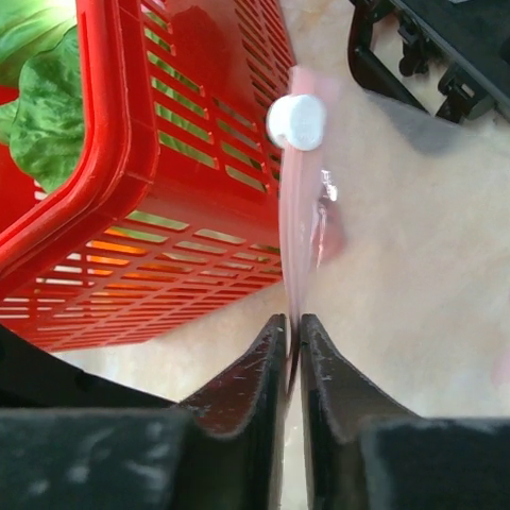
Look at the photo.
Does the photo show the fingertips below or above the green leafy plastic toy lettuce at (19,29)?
The fingertips appear below the green leafy plastic toy lettuce at (19,29) in the photo.
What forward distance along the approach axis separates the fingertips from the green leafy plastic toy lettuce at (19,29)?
Around 31.6 cm forward.
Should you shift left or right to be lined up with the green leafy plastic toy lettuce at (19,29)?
For the green leafy plastic toy lettuce at (19,29), it's left.
